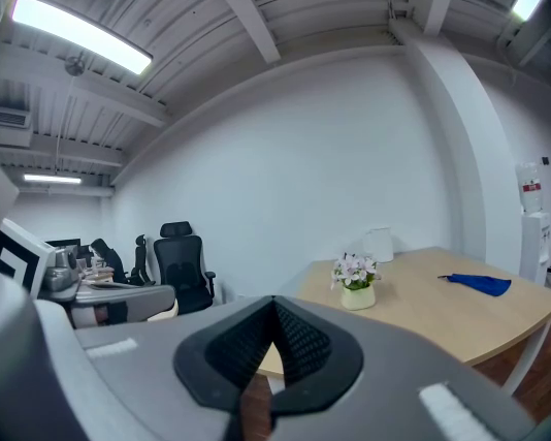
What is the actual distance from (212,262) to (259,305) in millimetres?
1664

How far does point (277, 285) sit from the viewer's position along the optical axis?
4.297 feet

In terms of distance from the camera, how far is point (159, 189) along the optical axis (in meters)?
1.911

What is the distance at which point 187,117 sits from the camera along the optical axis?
62.81 inches

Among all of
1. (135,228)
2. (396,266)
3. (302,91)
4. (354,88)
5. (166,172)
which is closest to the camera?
(396,266)

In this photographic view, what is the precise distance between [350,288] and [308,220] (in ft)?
2.495

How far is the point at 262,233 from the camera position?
1347 mm

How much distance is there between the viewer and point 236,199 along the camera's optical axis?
4.701 ft

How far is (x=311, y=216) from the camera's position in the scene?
1.199 meters

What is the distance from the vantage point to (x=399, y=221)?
0.964 m

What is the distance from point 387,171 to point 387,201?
224 mm

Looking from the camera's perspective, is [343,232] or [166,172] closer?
[343,232]

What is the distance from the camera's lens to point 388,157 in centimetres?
97.5

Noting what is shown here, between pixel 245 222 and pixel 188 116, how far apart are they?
1.573m

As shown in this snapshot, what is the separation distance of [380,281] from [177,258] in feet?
5.644

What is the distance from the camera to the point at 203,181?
62.30 inches

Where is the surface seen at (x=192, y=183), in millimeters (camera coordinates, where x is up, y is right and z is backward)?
(434, -964, -1650)

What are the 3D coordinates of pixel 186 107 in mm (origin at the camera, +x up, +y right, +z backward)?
(1456, -1144, -1575)

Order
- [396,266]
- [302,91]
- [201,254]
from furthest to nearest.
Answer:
[201,254] → [302,91] → [396,266]

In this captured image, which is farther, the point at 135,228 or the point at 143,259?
the point at 135,228

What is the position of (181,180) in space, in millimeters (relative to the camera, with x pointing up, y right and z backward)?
(504, -1175, -1726)

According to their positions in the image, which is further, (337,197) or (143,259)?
(143,259)

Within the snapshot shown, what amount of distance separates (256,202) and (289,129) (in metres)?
0.709
